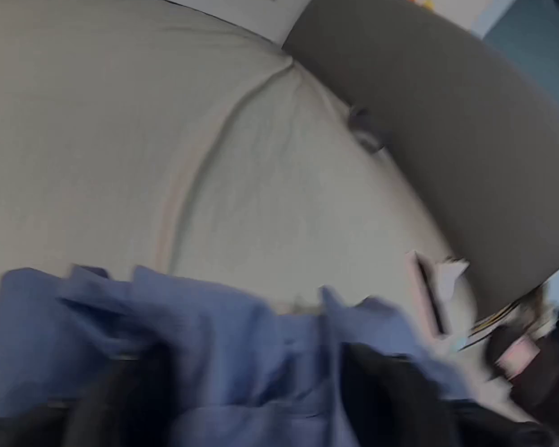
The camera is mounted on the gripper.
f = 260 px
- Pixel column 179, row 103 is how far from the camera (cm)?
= 27.8
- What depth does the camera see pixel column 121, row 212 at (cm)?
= 15.6
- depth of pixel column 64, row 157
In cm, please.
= 14.8
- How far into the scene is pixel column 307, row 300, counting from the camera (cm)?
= 21.4
